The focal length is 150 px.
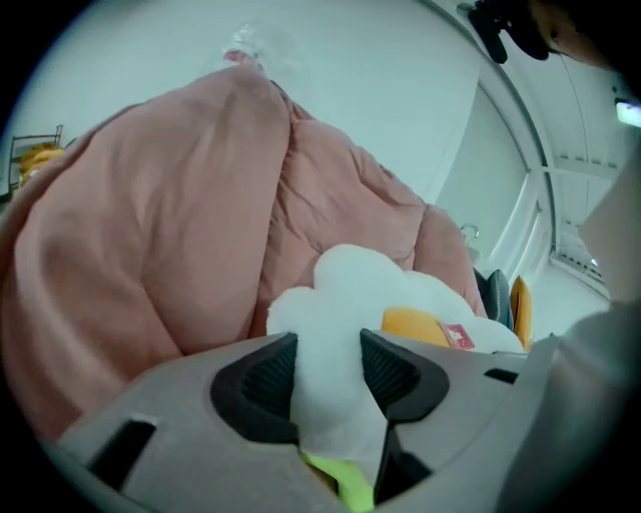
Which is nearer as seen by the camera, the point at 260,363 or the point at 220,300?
the point at 260,363

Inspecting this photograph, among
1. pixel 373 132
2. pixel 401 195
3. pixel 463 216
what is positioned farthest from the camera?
pixel 463 216

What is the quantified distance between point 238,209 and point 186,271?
0.200 ft

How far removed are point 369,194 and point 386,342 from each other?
0.22 m

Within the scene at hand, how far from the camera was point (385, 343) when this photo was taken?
8.7cm

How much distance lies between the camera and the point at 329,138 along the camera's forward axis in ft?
0.64

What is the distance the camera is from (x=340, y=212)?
216 mm

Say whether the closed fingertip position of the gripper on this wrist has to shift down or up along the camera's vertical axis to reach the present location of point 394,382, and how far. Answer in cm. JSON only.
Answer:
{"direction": "down", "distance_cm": 2.0}

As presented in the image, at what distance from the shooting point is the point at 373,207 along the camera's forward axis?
0.24m

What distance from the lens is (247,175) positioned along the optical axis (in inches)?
4.42

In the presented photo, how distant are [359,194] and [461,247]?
32.7cm

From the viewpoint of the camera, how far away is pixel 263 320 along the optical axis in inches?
5.92

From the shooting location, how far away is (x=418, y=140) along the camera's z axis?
24.16 inches

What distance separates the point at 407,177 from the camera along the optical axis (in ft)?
2.28

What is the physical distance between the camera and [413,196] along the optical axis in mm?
309

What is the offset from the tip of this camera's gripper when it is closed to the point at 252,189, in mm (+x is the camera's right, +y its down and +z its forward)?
(-74, -114, 12)

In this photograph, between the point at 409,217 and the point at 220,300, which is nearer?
the point at 220,300

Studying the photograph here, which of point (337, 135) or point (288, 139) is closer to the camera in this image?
point (288, 139)

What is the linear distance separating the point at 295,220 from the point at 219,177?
11.3cm

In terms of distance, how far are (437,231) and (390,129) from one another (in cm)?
60.7

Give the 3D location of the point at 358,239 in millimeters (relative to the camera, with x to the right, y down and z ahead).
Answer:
(50, -27, 235)

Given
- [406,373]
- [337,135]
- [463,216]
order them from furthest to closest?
[463,216] → [337,135] → [406,373]

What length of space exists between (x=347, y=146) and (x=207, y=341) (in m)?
0.29

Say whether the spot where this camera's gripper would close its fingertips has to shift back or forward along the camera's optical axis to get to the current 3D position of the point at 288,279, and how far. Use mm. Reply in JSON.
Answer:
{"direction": "forward", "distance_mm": 67}

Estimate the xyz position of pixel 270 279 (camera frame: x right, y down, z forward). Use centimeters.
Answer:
(-6.3, 2.5, 16.5)

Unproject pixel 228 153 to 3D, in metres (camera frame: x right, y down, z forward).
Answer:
(-0.072, -0.077, 0.088)

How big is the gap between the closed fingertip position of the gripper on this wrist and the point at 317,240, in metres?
0.13
